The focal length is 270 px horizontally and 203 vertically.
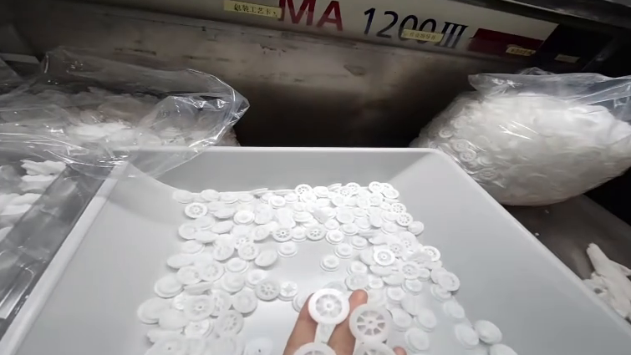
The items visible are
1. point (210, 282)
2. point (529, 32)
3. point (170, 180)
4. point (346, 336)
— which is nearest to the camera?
point (346, 336)

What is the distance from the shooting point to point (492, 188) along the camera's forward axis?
1.410 ft

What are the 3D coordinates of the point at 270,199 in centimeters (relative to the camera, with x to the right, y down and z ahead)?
(-6.8, 4.4, 42.0)

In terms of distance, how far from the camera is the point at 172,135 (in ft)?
1.224

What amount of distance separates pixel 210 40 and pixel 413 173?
1.349ft

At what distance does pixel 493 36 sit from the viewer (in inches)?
18.13

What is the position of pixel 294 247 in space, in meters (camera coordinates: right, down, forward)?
(-0.027, 0.121, 0.359)

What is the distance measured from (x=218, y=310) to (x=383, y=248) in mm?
214

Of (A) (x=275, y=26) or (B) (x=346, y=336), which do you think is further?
(A) (x=275, y=26)

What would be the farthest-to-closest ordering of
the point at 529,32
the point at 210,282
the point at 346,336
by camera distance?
the point at 529,32 → the point at 210,282 → the point at 346,336

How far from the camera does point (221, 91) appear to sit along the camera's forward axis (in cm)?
30.7

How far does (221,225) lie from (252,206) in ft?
0.173

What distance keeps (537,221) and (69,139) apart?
0.738 m

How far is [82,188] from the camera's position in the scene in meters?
0.298

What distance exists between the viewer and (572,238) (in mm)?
468

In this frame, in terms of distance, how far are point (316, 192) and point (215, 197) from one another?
0.151 m

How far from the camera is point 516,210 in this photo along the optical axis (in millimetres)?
489

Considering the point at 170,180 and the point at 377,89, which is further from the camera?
the point at 377,89

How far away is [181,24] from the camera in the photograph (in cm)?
37.1

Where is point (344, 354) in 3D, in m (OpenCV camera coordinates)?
(0.018, 0.142, 0.167)

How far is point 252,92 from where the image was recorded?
47.1cm

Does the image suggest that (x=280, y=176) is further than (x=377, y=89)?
No

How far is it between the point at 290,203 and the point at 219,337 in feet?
0.721
